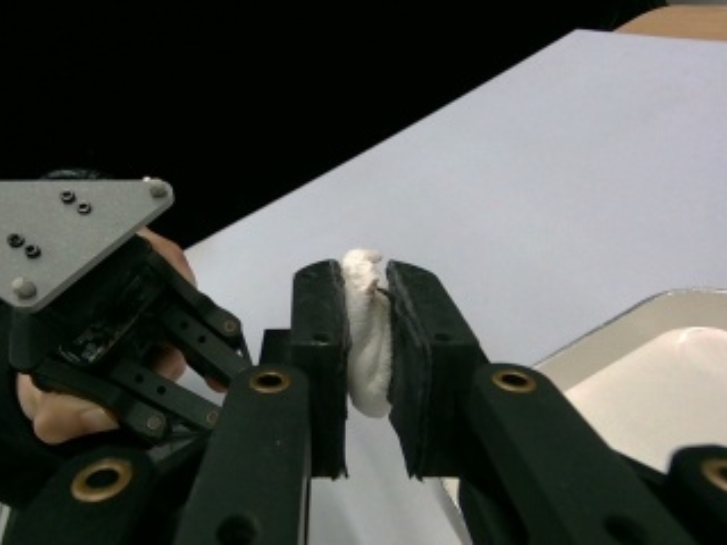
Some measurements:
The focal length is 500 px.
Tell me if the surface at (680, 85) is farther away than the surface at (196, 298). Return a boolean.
true
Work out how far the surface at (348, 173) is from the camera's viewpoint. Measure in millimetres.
487
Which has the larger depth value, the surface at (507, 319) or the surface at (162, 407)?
surface at (507, 319)
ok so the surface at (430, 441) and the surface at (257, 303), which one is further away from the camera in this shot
surface at (257, 303)
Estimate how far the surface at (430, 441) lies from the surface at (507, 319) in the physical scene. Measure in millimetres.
214
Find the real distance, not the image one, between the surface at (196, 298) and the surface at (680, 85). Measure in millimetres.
389
